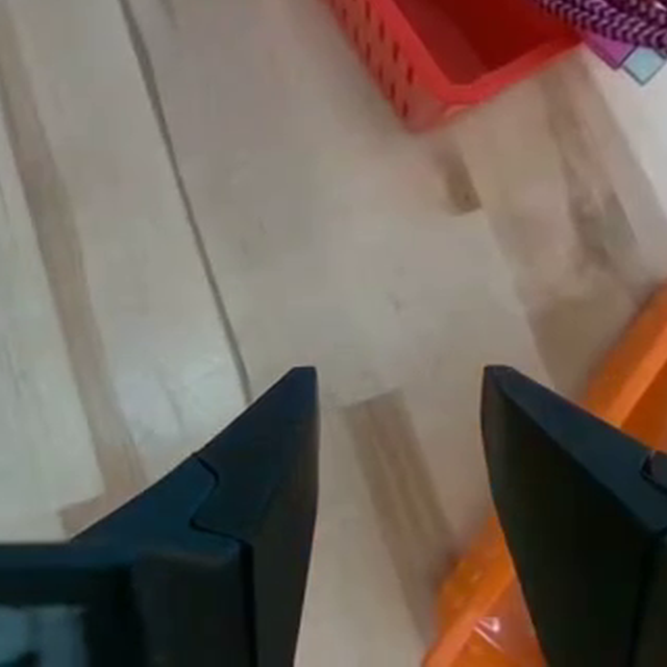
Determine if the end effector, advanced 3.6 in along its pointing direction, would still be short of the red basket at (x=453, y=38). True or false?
True.

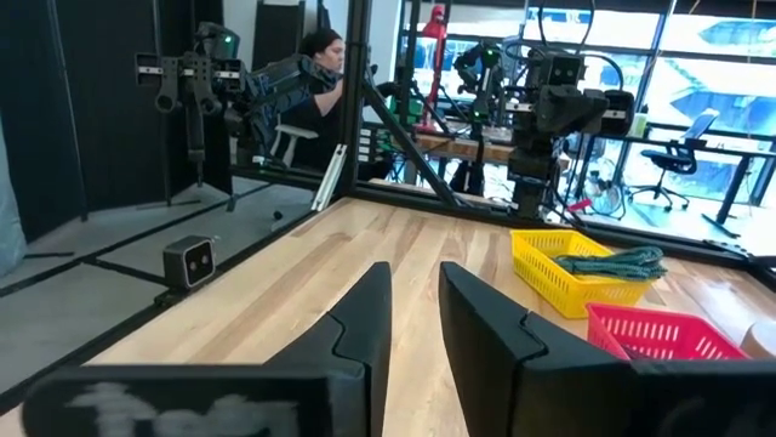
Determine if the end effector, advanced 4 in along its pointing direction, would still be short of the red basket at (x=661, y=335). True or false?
True.

